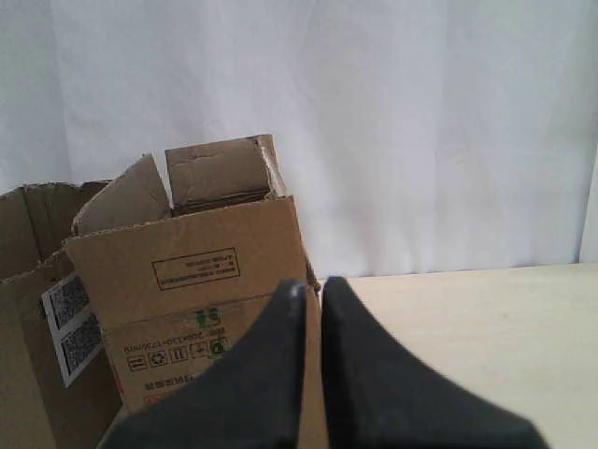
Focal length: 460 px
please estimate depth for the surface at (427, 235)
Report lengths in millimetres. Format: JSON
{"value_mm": 682}
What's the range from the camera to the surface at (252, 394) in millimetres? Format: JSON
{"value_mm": 64}
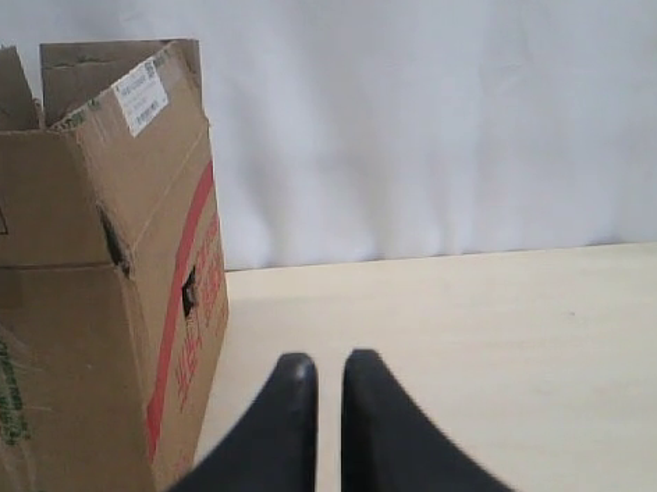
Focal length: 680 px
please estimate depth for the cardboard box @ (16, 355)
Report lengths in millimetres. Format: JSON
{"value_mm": 324}
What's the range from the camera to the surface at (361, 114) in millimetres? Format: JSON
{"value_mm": 645}
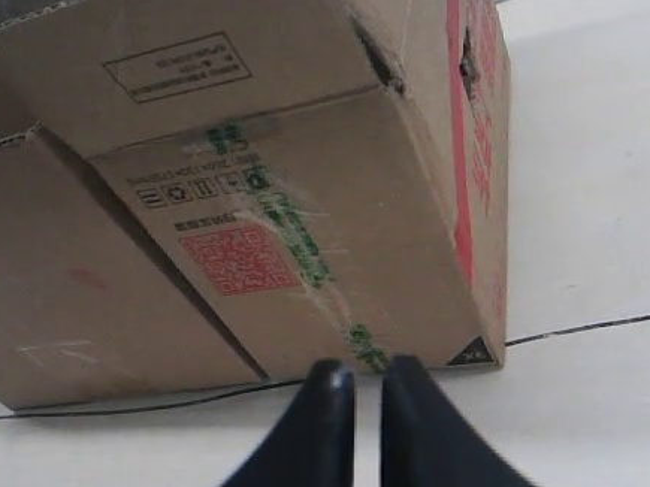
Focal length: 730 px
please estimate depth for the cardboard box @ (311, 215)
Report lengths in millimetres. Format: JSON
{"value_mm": 309}
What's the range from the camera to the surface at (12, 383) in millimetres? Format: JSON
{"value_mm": 482}
